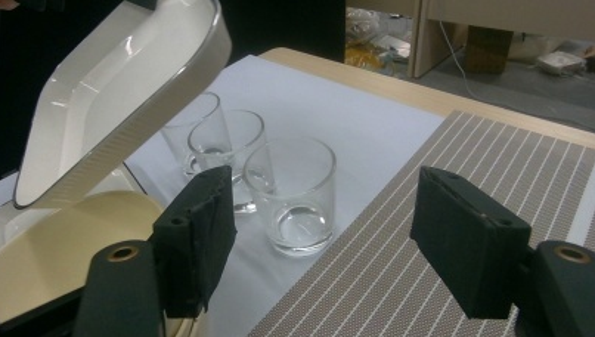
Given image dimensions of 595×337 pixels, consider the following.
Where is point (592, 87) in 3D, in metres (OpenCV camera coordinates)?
(1.424, -0.389, 1.551)

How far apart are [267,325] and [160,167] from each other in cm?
25.6

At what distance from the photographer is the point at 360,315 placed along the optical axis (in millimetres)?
242

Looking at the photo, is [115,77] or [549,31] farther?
[549,31]

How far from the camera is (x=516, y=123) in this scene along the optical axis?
1.338 feet

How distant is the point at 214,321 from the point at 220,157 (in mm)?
133

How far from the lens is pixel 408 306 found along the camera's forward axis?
0.242m

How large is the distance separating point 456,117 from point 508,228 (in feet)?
1.267

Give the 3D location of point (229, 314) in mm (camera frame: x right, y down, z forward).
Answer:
(-54, 116, 256)

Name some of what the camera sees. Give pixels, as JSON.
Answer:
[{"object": "glasses", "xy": [293, 191]}]

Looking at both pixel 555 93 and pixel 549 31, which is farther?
pixel 555 93

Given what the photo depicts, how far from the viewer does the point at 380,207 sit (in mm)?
316

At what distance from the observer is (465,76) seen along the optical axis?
175.6 cm

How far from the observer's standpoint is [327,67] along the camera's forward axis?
0.592 m

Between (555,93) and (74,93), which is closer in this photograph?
(74,93)

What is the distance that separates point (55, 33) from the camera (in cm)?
82.2

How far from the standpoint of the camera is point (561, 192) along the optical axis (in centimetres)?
30.1

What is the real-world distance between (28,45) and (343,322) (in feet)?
3.323
